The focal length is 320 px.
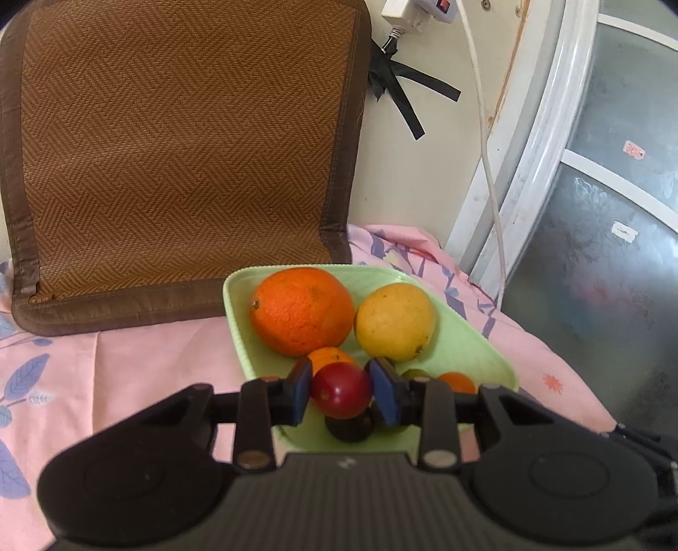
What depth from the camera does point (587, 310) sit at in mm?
361

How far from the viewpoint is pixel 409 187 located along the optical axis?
427 millimetres

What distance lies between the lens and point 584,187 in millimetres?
337

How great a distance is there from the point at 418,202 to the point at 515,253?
17.3cm

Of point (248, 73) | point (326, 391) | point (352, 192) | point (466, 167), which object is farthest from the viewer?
point (466, 167)

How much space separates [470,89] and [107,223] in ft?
1.612

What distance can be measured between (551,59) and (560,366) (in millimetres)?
483

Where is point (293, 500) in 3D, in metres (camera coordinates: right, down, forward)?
(-0.010, 0.038, 0.048)

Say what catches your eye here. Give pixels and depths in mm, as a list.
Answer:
- green basket [474,352]: 226 mm
- red fruit [341,390]: 129 mm

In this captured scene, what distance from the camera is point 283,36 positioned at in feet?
0.694

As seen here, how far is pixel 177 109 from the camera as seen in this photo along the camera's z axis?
210mm

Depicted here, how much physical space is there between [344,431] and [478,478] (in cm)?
11.9

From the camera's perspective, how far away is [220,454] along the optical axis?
0.143 meters

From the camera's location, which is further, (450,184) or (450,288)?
(450,184)

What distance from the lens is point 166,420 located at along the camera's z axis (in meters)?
0.074

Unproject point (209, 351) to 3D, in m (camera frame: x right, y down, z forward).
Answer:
(-0.101, 0.045, 0.214)

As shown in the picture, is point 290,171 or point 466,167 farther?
point 466,167

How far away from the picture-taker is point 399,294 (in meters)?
0.226
